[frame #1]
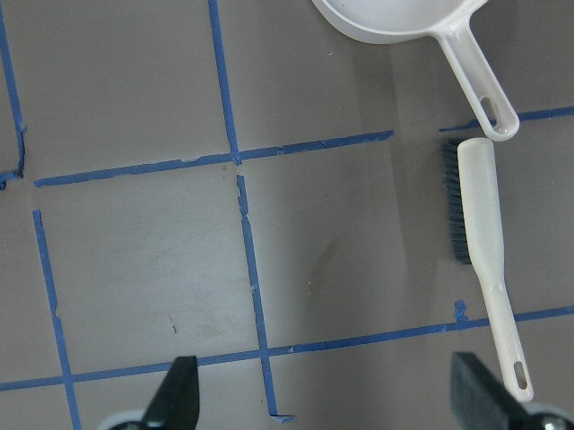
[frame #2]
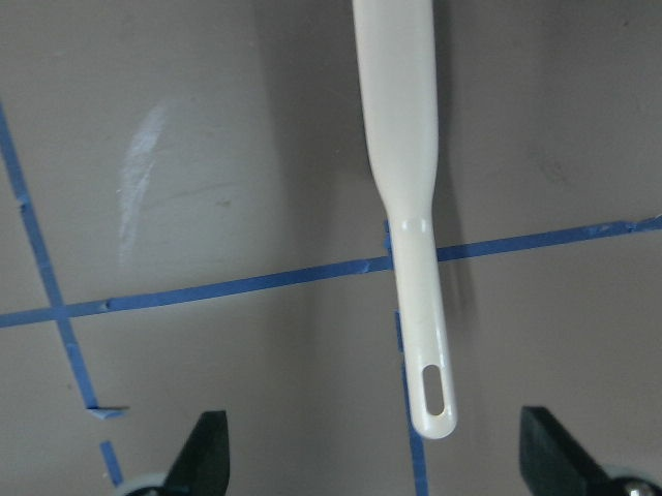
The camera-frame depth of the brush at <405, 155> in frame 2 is 25 cm.
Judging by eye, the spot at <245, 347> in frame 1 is 50 cm from the camera.
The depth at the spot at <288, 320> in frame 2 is 34 cm.
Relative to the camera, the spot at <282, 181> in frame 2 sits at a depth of 31 cm.
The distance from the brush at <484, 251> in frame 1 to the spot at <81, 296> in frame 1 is 46 cm.
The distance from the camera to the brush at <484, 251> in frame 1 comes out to 44 cm.
